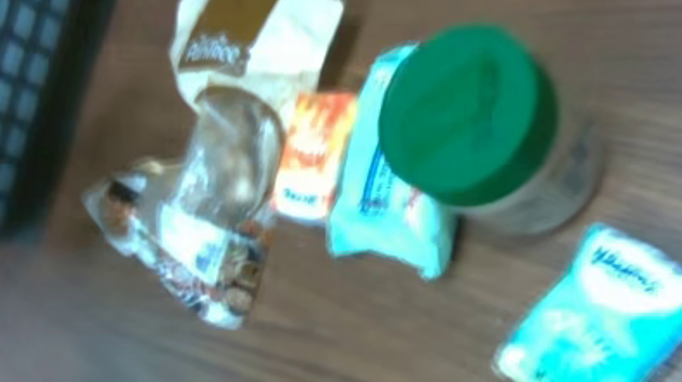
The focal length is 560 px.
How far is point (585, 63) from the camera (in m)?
0.27
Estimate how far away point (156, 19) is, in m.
0.51
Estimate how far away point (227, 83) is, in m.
0.35
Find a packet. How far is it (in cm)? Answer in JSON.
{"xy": [620, 311], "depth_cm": 21.1}
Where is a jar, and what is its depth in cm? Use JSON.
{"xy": [487, 142], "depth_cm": 19.5}
